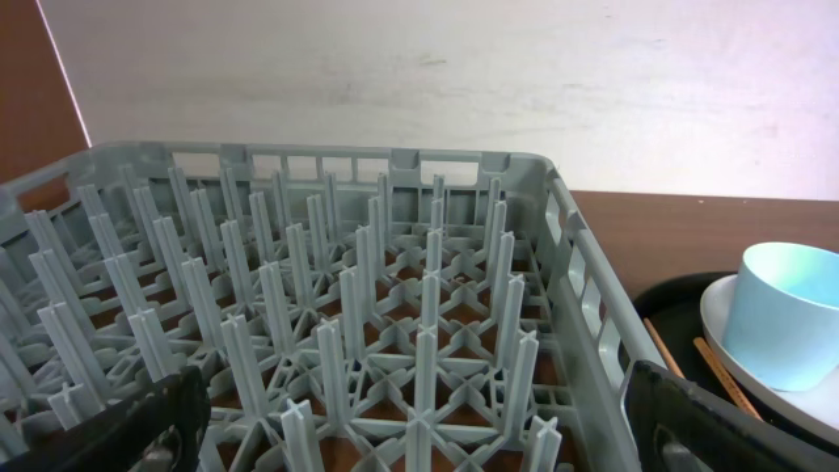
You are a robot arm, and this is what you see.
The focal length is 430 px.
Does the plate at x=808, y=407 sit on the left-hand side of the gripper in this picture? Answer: Nope
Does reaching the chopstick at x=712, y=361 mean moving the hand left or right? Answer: right
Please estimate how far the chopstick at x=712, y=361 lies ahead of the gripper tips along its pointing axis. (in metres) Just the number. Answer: 0.176
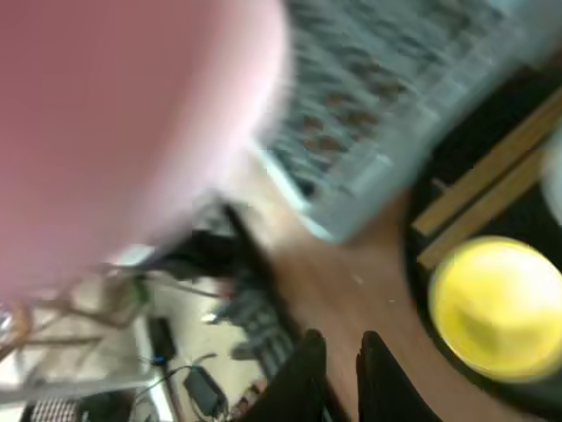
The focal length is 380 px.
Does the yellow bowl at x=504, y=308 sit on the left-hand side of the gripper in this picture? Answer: Nope
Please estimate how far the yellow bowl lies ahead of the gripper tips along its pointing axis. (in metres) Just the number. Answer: 0.235
